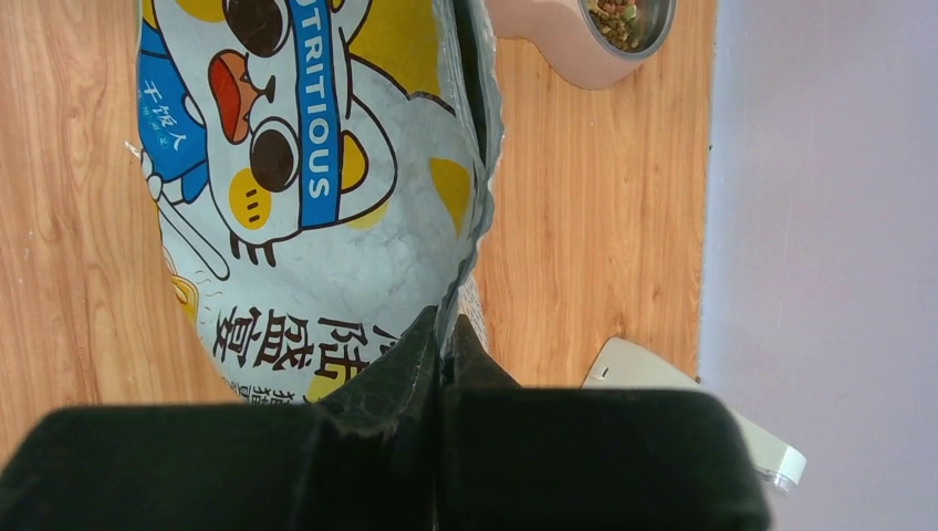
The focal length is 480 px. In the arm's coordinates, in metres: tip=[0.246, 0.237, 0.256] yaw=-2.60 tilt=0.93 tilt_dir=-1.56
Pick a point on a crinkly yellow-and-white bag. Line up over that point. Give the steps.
Crinkly yellow-and-white bag: pixel (321, 102)
Where the gripper would land: (278, 258)
Error right in the picture ≈ -0.025 m (as if seen from straight overhead; perspective puts the point's pixel right of the landing spot)
Error up in the picture ≈ 0.070 m
Picture right, in the arm's axes = (cos(yaw), sin(yaw)) = (cos(-2.60), sin(-2.60)) = (-0.857, -0.516)
Picture up, in the arm's axes = (-sin(yaw), cos(yaw)) = (0.516, -0.857)
Move = error right * picture right + error up * picture up = -0.025 * (-0.857, -0.516) + 0.070 * (0.516, -0.857) = (0.058, -0.047) m
Goal = tip + move = (0.246, 0.237) + (0.058, -0.047) = (0.304, 0.190) m
Distance to move = sqrt(0.058^2 + (-0.047)^2) = 0.075 m
Lined up before moving (within 0.02 m)? 0.075 >= 0.02, so no
